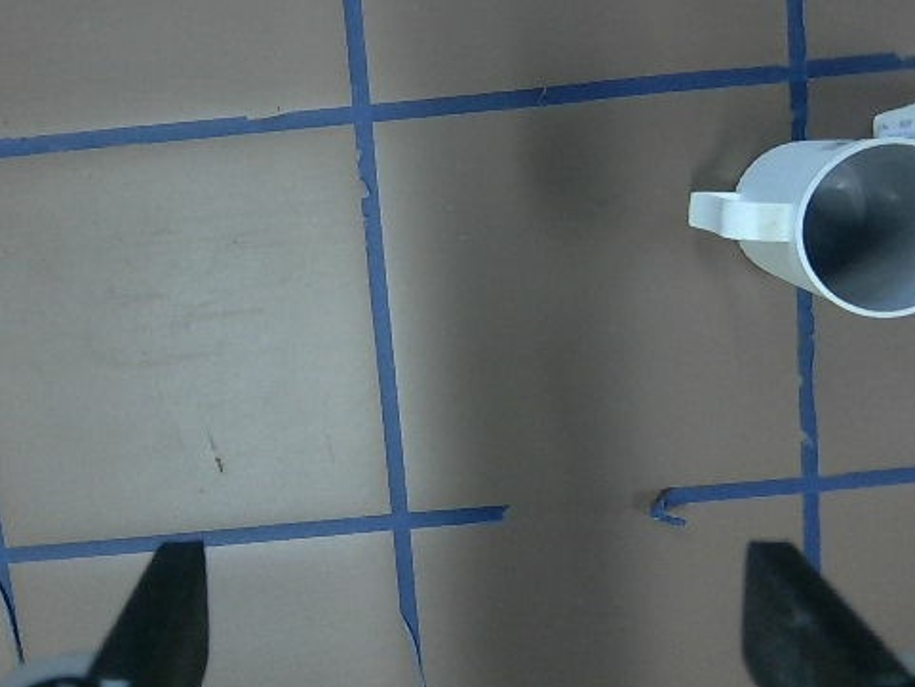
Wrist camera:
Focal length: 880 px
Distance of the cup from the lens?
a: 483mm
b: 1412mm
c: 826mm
a

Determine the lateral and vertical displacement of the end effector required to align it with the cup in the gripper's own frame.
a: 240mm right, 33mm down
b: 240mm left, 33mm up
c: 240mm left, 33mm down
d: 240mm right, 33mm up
d

